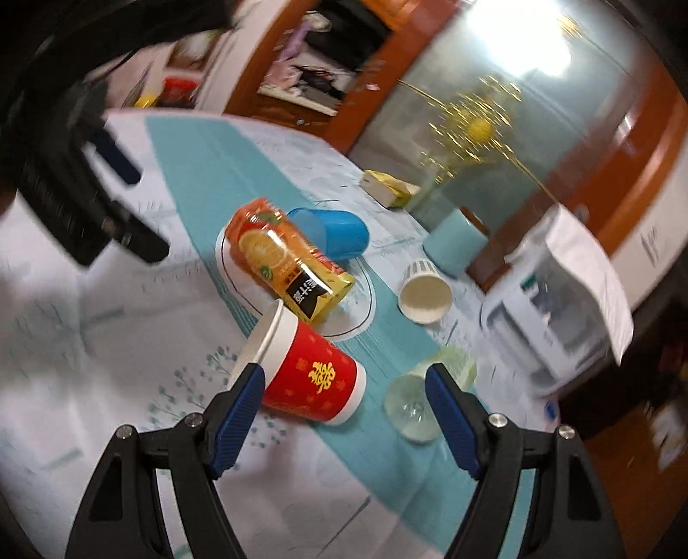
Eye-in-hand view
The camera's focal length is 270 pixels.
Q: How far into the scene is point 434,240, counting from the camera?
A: 20.9 inches from the camera.
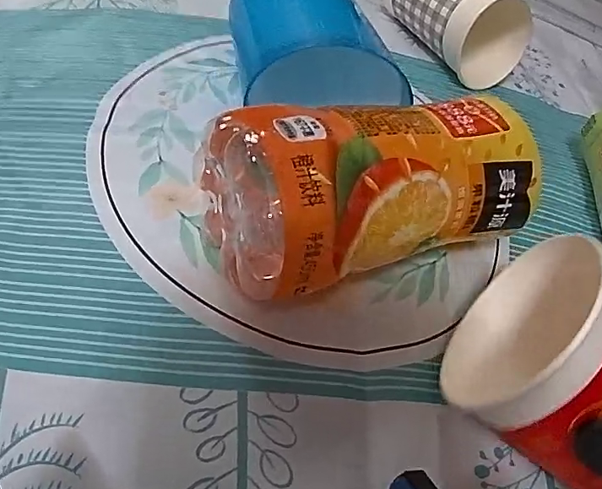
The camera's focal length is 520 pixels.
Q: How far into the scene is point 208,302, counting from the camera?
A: 7.0 inches from the camera.
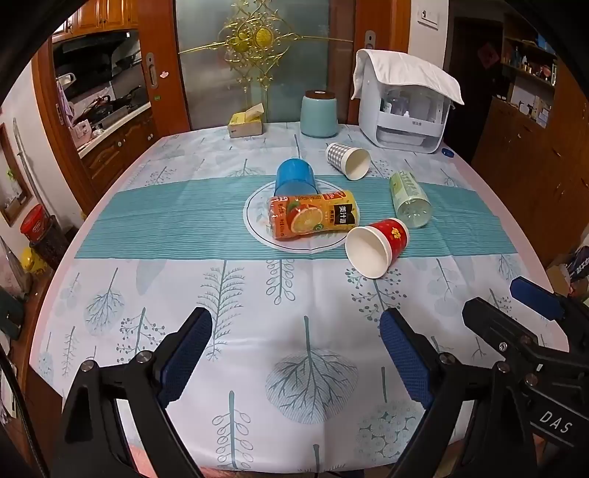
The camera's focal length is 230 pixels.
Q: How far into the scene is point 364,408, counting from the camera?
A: 7.4 inches from the camera.
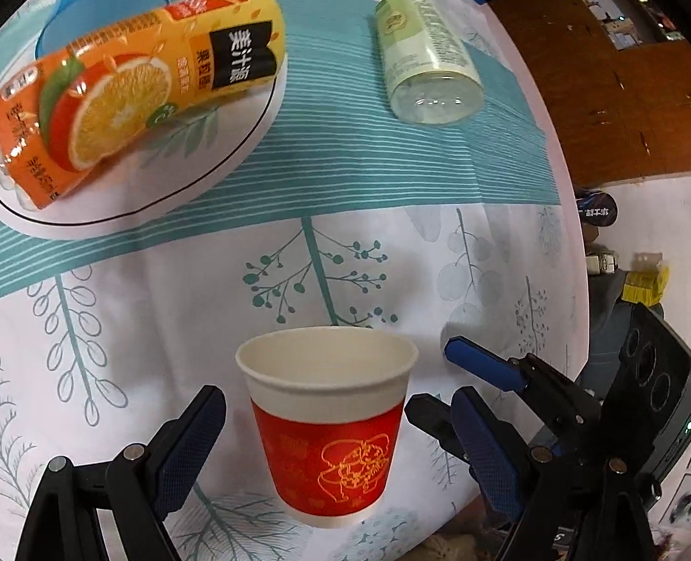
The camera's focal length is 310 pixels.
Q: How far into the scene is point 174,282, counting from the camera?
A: 4.7 inches from the camera.
